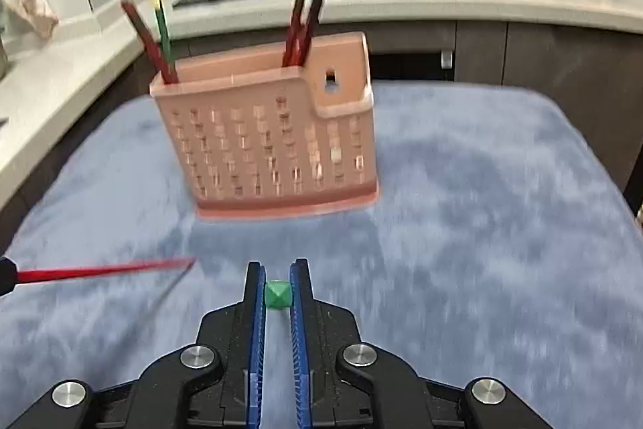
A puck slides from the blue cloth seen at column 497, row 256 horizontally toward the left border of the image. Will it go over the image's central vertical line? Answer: Yes.
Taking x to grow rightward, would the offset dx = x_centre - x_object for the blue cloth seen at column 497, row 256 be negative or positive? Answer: Negative.
